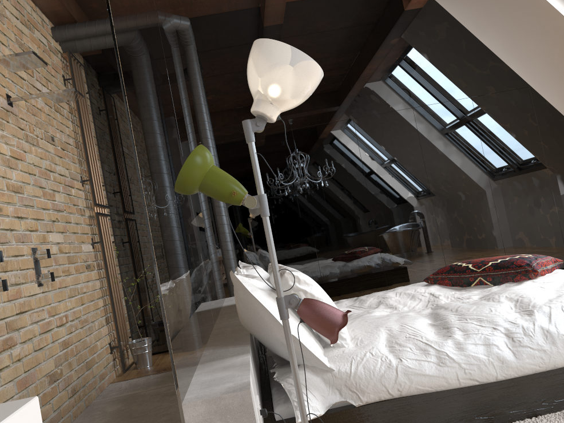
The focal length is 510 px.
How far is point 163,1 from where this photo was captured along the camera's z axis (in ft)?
12.2

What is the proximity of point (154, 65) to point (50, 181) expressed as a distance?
177 cm

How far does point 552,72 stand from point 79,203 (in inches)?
186

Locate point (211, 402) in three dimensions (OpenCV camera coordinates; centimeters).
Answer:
(-21, 57, 151)

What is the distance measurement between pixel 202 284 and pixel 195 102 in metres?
2.84

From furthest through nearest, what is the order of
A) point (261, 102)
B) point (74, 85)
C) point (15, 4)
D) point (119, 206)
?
point (119, 206) → point (74, 85) → point (15, 4) → point (261, 102)

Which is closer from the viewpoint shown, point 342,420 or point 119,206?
point 342,420

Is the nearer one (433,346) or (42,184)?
(433,346)

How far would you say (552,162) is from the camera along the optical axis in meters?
5.51

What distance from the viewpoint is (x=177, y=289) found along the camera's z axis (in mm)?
1817

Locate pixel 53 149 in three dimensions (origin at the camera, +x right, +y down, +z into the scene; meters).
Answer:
(-1.75, -0.48, 3.88)

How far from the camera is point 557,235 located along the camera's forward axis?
215 inches

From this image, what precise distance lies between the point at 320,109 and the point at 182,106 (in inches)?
83.2

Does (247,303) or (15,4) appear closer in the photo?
(247,303)

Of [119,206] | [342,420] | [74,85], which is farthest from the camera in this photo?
[119,206]

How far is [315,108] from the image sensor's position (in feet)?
17.6

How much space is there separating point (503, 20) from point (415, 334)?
4050 mm

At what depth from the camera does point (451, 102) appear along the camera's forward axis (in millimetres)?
5473

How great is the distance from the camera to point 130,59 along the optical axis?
5.77 ft

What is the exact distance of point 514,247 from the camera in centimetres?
542

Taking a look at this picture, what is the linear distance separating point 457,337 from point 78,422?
2.48 m

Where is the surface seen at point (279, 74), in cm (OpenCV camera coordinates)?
(-1, -43, 160)

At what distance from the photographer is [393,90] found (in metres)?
5.44
